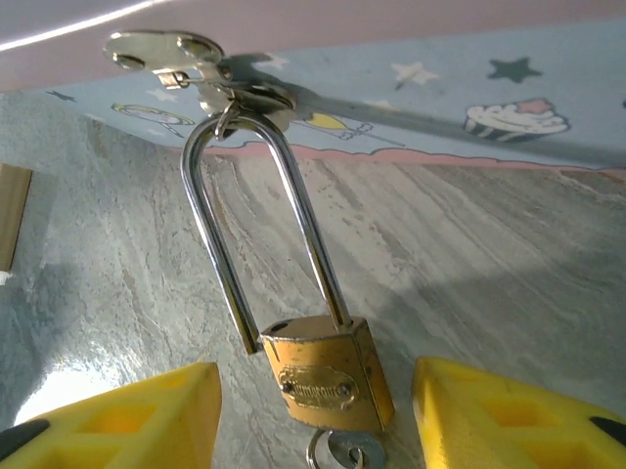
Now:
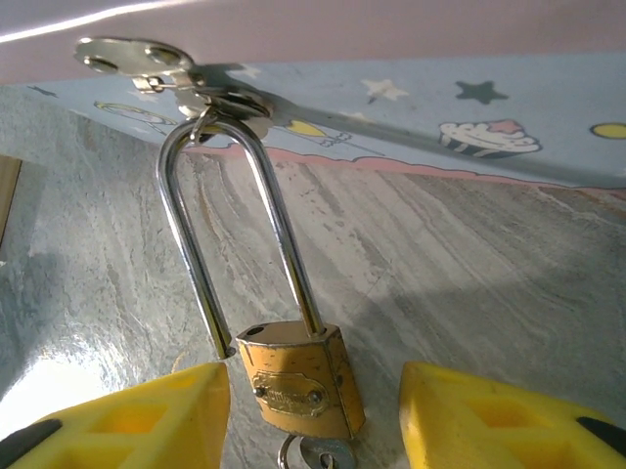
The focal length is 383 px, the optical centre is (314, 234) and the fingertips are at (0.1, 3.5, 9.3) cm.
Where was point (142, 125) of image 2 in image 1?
[157, 127]
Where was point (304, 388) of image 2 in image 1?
[333, 381]
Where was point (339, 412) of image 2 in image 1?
[370, 404]
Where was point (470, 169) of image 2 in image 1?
[492, 156]
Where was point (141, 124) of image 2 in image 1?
[157, 126]
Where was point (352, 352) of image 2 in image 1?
[377, 345]
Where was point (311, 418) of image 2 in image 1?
[341, 411]
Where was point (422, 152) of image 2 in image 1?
[443, 140]
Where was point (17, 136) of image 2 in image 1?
[26, 147]
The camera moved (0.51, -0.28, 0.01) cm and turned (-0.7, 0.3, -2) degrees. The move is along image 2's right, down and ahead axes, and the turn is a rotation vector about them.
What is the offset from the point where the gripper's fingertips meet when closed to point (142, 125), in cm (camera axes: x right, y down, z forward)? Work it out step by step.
Match in image 1: (157, 127)
Lens distortion: small
Without the rotation = (157, 127) rotated by (0.7, -0.3, 2) degrees = (158, 116)
Parallax in x = 158 - 142 = 16 px
Pixels from centre = 158 - 314 = -156 px
Depth = (focal length * move right - pixels from centre * move ahead) / parallax = (383 * 0.51 - (-156) * 0.01) / 16 = (195.33 - (-1.56)) / 16 = 196.89 / 16 = 12.3 cm
Right of the camera = (x - centre x) * depth / focal length = (142 - 314) * 12.3 / 383 = -5.5 cm
Down from the camera = (y - centre y) * depth / focal length = (125 - 234) * 12.3 / 383 = -3.5 cm
From the fingertips = (right, down, depth) - fingertips = (-5.5, -3.5, 12.3) - (0.1, 3.5, 9.3) = (-5.6, -7.0, 3.0) cm
Is that point where the fingertips would close? no
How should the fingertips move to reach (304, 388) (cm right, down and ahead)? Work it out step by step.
Match in image 1: (333, 381)
Lens distortion: small
Without the rotation = (333, 381) rotated by (0.7, -0.3, 2) degrees = (326, 376)
Parallax in x = 326 - 304 = 22 px
Pixels from centre = 326 - 314 = 12 px
Depth = (focal length * move right - pixels from centre * move ahead) / parallax = (383 * 0.51 - 12 * 0.01) / 22 = (195.33 - 0.12) / 22 = 195.21 / 22 = 8.9 cm
Right of the camera = (x - centre x) * depth / focal length = (304 - 314) * 8.9 / 383 = -0.2 cm
Down from the camera = (y - centre y) * depth / focal length = (388 - 234) * 8.9 / 383 = 3.6 cm
From the fingertips = (right, down, depth) - fingertips = (-0.2, 3.6, 8.9) - (0.1, 3.5, 9.3) = (-0.3, 0.1, -0.4) cm
Is that point where the fingertips would close? yes
